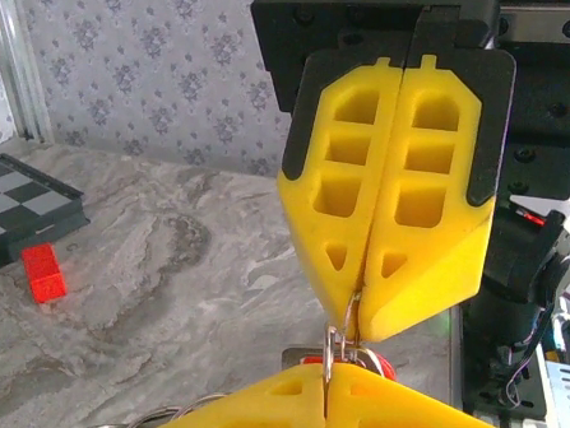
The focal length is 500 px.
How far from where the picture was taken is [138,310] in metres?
0.52

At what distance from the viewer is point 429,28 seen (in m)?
0.12

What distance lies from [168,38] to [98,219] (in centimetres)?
31.0

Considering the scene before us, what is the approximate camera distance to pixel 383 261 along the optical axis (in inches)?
4.23

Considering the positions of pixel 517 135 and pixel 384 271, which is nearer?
pixel 384 271

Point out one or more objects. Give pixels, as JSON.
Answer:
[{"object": "keys", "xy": [381, 364]}]

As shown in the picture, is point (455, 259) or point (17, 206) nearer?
point (455, 259)

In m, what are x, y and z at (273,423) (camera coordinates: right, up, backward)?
(-0.002, -0.030, -0.072)

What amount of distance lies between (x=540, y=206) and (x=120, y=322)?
15.80 inches

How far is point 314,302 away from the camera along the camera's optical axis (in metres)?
0.53

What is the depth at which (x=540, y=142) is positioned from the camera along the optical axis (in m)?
0.15

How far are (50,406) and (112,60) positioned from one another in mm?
581

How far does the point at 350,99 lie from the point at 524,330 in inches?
16.00

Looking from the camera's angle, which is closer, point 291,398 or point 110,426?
point 291,398

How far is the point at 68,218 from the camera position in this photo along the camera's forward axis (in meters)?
0.62

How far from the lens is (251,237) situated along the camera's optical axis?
62.7cm

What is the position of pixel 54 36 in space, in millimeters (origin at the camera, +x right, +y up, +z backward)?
(-376, 290, -831)

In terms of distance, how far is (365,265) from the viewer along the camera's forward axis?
0.11 metres
